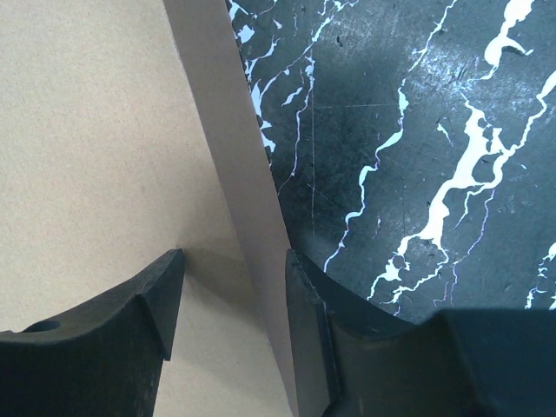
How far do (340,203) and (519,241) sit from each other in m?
0.082

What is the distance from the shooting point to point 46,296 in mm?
173

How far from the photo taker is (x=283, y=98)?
18.0 cm

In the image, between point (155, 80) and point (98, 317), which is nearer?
point (98, 317)

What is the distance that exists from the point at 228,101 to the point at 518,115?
0.394ft

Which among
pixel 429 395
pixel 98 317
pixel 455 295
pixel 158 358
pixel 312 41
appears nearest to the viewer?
pixel 429 395

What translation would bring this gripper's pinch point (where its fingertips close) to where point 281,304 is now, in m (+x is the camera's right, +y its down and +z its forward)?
(0.019, 0.023, 0.016)

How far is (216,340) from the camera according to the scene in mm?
158

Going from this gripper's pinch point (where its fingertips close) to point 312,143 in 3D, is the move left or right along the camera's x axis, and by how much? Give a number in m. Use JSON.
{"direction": "right", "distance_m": 0.034}

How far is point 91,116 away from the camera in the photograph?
13.6 cm

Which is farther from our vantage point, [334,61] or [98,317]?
[334,61]

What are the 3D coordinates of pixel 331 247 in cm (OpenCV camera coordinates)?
(2.8, 2.0, 20.0)

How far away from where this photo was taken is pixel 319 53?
0.171 meters

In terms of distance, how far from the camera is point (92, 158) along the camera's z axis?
0.142 m

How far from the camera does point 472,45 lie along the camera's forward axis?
157 mm

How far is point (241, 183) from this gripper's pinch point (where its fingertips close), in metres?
0.029

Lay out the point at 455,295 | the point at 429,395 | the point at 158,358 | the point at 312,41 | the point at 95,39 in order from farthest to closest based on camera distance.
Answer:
the point at 455,295, the point at 312,41, the point at 95,39, the point at 158,358, the point at 429,395

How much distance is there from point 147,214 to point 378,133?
10.8cm

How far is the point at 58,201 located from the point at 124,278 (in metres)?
0.043

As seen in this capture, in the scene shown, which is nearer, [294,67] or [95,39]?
[95,39]

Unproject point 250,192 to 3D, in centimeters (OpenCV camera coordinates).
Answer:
(-1.2, -0.7, 15.8)

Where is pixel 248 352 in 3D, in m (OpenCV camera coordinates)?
(-0.013, 0.060, 0.156)

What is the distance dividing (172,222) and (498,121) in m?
0.141

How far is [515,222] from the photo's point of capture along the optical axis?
176mm

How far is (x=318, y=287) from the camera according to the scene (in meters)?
0.100

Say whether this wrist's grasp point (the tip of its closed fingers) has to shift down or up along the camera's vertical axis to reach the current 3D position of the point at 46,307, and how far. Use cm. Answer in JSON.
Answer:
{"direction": "down", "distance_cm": 2.9}

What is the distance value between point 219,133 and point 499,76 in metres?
0.117
